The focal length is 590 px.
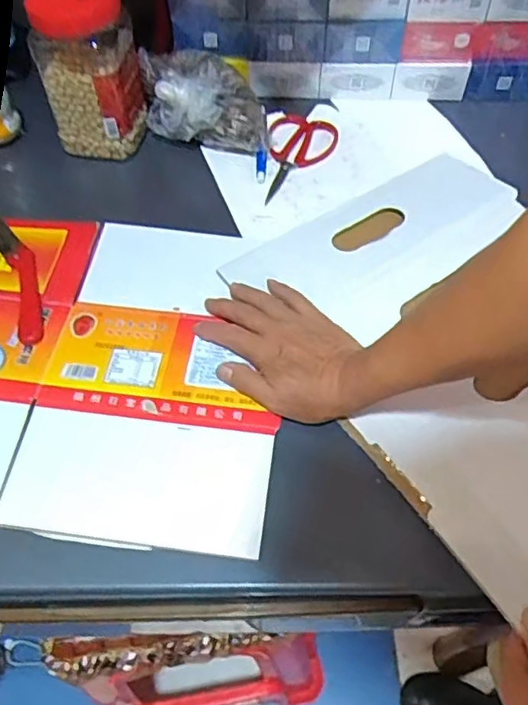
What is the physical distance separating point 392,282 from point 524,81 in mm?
358

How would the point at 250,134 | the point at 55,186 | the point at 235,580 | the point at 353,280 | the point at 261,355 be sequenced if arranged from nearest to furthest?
the point at 235,580 → the point at 261,355 → the point at 353,280 → the point at 250,134 → the point at 55,186

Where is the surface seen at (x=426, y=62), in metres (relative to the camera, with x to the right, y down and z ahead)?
(0.197, -0.353, 0.720)

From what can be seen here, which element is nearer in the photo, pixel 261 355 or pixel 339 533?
pixel 339 533

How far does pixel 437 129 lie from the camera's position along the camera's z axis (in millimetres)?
724

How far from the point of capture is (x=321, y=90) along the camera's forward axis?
75.6 centimetres

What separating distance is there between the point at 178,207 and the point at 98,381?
0.31m

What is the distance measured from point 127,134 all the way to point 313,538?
0.50 metres

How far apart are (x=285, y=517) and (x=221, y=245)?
0.964 feet

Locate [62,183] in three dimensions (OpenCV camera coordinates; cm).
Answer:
(-25.8, -21.6, 74.9)

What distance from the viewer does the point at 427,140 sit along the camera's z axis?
0.72 meters

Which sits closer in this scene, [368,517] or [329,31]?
[368,517]

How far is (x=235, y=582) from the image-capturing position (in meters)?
0.43

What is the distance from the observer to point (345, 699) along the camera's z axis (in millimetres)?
1035

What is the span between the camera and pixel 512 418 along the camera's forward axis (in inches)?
19.12

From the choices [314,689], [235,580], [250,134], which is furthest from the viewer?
[314,689]

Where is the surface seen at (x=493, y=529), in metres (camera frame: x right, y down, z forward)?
(0.169, 0.130, 0.440)

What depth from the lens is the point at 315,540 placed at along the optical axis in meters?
0.45

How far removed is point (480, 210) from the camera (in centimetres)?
60.4

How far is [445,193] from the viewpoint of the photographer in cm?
62.1

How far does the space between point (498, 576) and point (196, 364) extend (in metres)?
0.29

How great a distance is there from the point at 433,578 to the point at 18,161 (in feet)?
2.17

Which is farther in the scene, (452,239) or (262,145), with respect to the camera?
(262,145)
